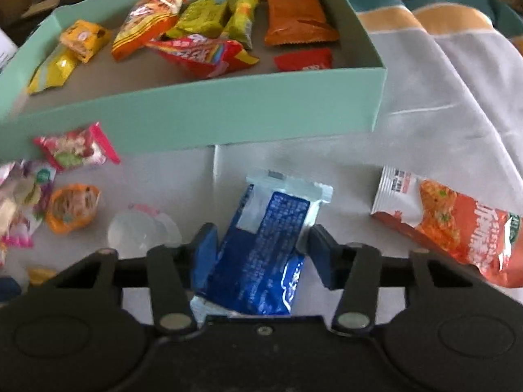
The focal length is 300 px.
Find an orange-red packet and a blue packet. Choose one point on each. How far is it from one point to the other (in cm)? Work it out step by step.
Orange-red packet: at (480, 235), depth ≈ 14.4 cm
Blue packet: at (254, 274), depth ≈ 14.9 cm
Difference in the image plane ≈ 13.7 cm
Depth difference = 14.9 - 14.4 = 0.5 cm
Total distance = √(difference in the image plane² + depth difference²) = √(13.7² + 0.5²) = 13.7 cm
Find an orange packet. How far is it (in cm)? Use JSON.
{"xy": [153, 17], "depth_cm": 28.4}
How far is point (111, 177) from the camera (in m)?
0.21
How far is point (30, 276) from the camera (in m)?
0.16
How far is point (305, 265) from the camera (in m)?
0.16
